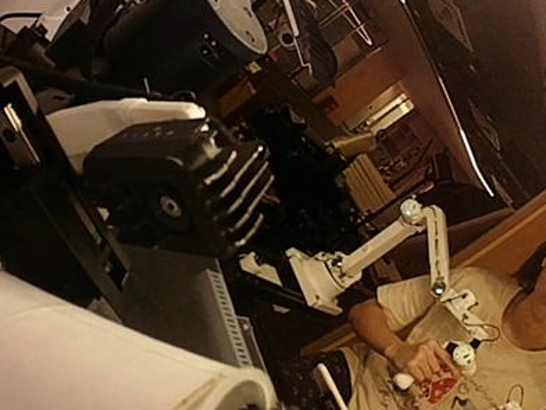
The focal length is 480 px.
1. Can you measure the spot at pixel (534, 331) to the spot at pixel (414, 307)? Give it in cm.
Approx. 27.9 cm.
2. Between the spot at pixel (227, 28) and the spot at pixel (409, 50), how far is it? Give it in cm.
Approx. 486.2 cm.
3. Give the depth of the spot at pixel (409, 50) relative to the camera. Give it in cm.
Approx. 459.5 cm.
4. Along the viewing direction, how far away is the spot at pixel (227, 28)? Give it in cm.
Approx. 19.3 cm.
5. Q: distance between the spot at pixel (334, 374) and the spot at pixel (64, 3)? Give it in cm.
Approx. 88.6 cm.
